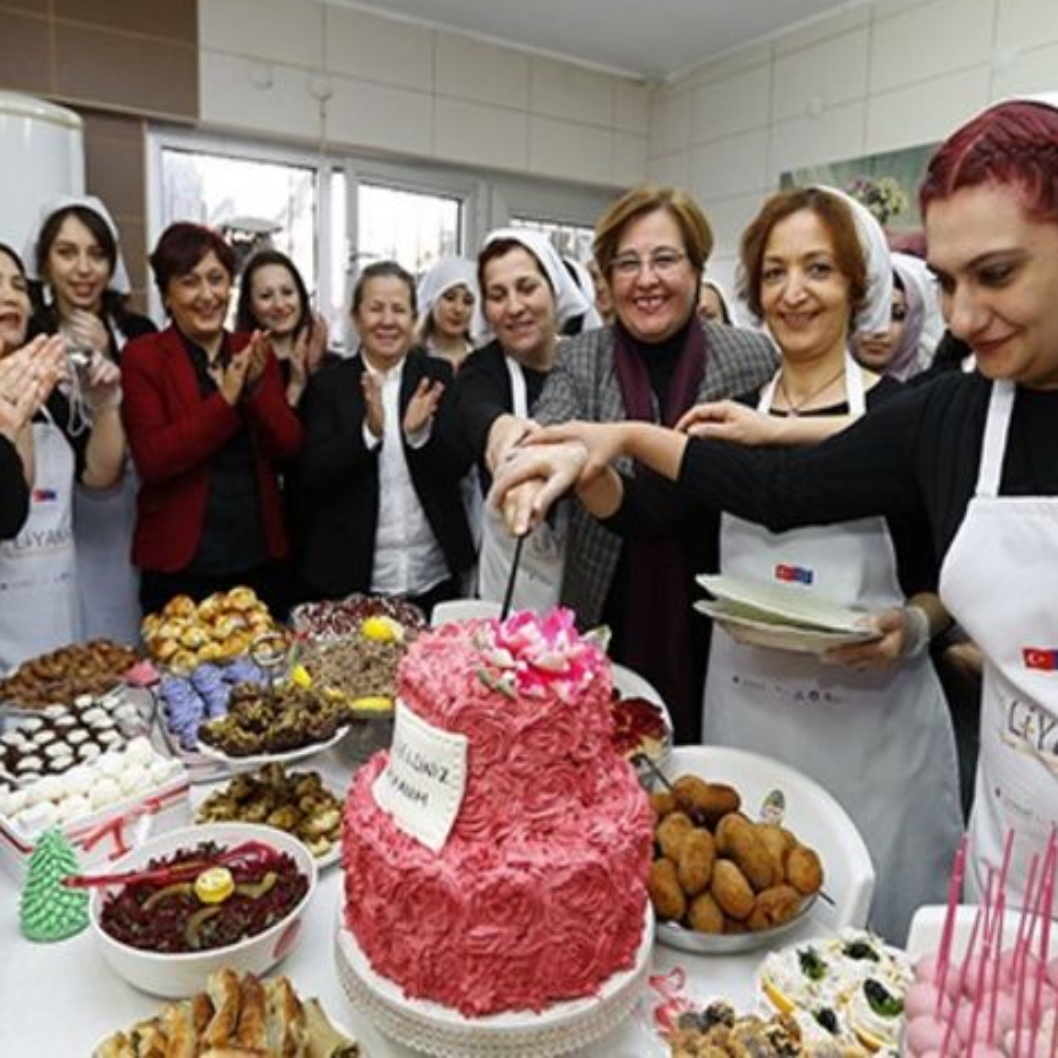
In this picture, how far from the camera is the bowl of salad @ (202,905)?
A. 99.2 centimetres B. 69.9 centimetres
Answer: A
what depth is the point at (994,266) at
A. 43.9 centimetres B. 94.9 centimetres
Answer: B
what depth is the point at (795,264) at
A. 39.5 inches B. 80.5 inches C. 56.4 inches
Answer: C
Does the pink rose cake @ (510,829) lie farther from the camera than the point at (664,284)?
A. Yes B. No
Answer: B
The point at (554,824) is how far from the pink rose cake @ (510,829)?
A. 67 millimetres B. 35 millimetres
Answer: B
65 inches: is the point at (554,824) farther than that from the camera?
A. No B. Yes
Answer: A
